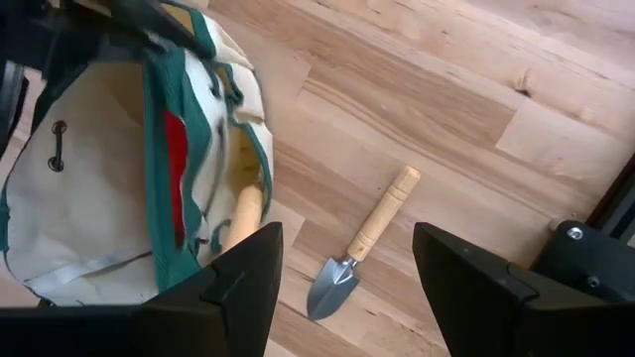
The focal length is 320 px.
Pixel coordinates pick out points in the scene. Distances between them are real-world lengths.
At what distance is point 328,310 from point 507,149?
207 millimetres

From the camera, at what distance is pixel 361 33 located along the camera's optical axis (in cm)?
27.0

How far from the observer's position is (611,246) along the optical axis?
8.78 inches

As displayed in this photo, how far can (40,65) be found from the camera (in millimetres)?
154

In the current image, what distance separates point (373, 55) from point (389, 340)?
25.1 cm

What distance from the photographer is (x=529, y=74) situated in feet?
0.797

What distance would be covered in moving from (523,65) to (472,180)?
0.095m

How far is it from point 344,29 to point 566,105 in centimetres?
18.2

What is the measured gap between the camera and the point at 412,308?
281 mm

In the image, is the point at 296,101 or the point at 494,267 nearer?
the point at 494,267

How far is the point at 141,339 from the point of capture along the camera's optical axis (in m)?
0.036

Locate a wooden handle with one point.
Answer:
[243, 214]

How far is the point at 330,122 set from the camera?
284 mm

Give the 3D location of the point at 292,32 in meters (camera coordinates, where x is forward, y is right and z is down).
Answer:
(0.284, -0.028, -0.130)

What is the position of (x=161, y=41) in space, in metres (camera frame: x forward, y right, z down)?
(0.174, -0.089, -0.075)

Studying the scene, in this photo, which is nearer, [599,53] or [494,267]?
[494,267]

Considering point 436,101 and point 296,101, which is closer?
point 436,101

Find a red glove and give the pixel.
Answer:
[176, 159]

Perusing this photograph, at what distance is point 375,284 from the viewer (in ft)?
0.942
